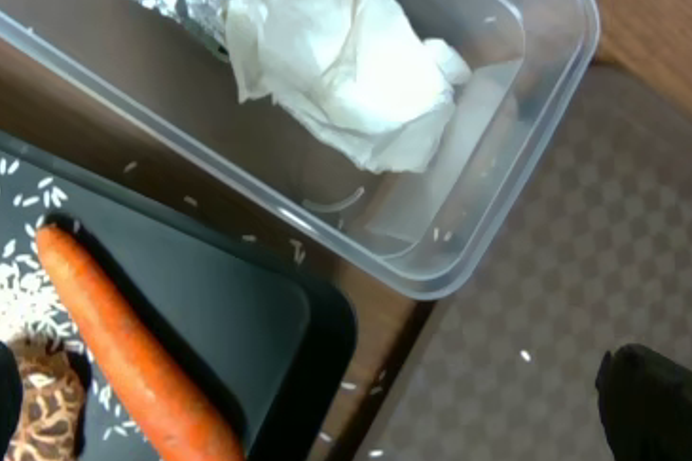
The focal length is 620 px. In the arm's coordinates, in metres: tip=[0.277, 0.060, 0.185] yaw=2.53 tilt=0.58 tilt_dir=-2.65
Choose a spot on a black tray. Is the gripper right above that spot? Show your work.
Black tray: at (224, 298)
Spot straight below the gripper: (192, 254)
Gap right in the picture ≈ 0.015 m
Gap up in the picture ≈ -0.021 m
Picture right, in the arm's axes = (cos(yaw), sin(yaw)) = (cos(2.53), sin(2.53)) = (-0.819, 0.574)
Picture up, in the arm's axes = (-sin(yaw), cos(yaw)) = (-0.574, -0.819)
Move = gap right × picture right + gap up × picture up = 0.015 × (-0.819, 0.574) + (-0.021) × (-0.574, -0.819) = (0.000, 0.026) m
Target = tip + move = (0.277, 0.060) + (0.000, 0.026) = (0.277, 0.086) m
Length of the move = √(0.000² + 0.026²) = 0.026 m
Lined up (within 0.02 m)? 0.026 ≥ 0.02, so no
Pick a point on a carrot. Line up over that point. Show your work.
Carrot: at (190, 435)
Spot straight below the gripper: (192, 254)
Gap right in the picture ≈ -0.002 m
Gap up in the picture ≈ -0.072 m
Picture right, in the arm's axes = (cos(yaw), sin(yaw)) = (cos(2.53), sin(2.53)) = (-0.819, 0.574)
Picture up, in the arm's axes = (-sin(yaw), cos(yaw)) = (-0.574, -0.819)
Move = gap right × picture right + gap up × picture up = -0.002 × (-0.819, 0.574) + (-0.072) × (-0.574, -0.819) = (0.043, 0.058) m
Target = tip + move = (0.277, 0.060) + (0.043, 0.058) = (0.320, 0.118) m
Length of the move = √(0.043² + 0.058²) = 0.072 m
Already lined up (within 0.02 m)? 0.072 ≥ 0.02, so no
